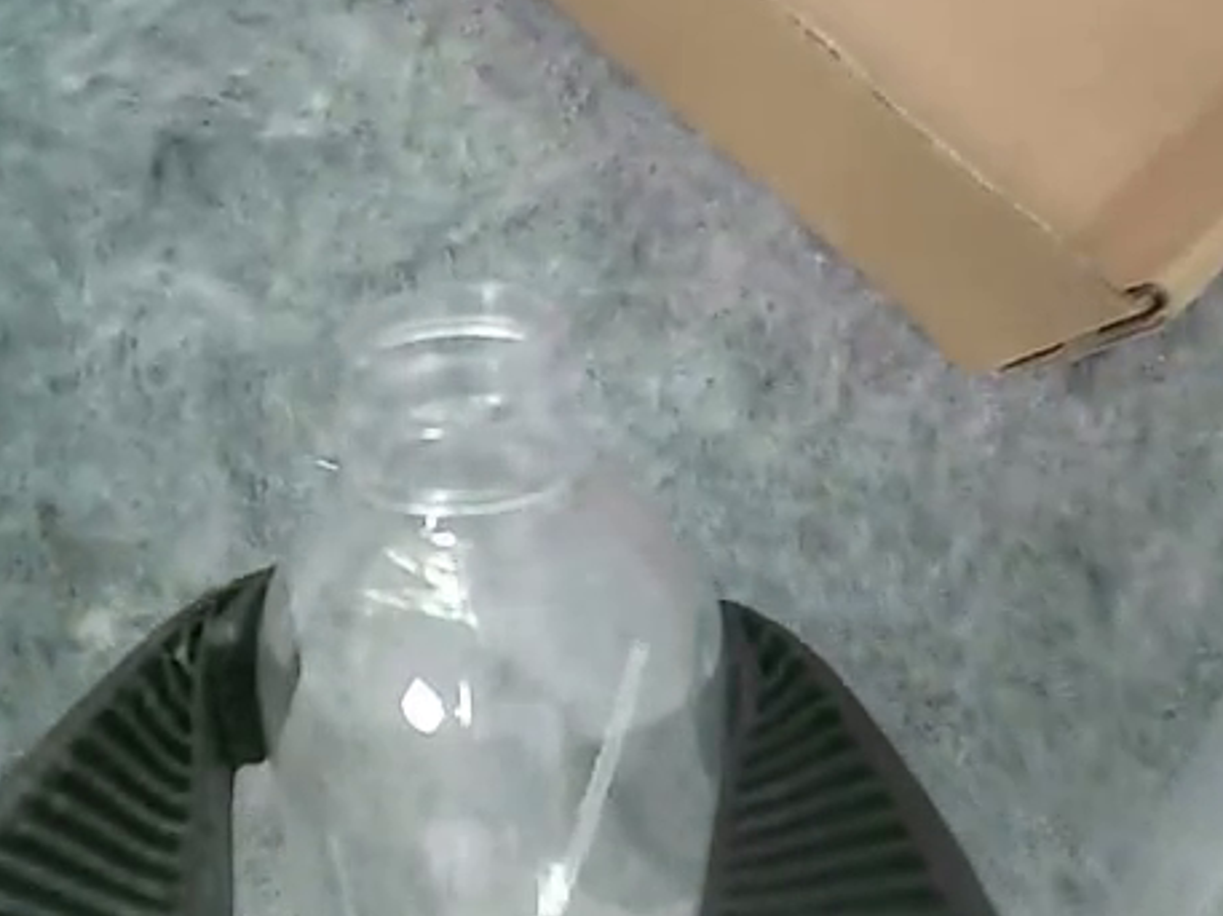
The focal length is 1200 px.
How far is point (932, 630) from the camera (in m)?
0.20
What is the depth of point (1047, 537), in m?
0.20
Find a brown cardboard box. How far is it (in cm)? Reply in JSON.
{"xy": [996, 25], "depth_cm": 20.8}
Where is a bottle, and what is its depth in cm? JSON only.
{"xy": [491, 630], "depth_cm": 11.7}
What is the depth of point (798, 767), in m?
0.10
